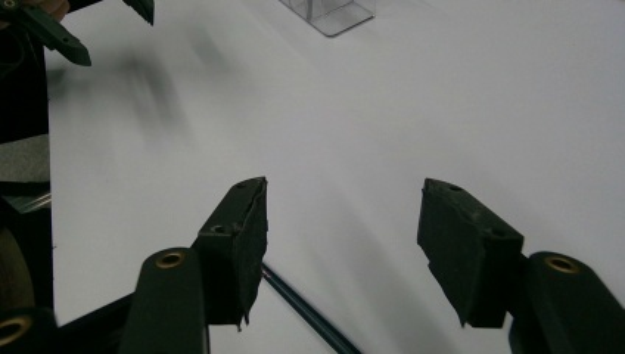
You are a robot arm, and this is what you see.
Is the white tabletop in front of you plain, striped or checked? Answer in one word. Plain
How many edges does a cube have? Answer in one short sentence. A cube has twelve edges.
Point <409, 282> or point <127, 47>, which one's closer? point <409, 282>
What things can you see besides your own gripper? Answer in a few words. White tabletop, clear plastic container, thin dark stick, another gripper
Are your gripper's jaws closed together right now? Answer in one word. No
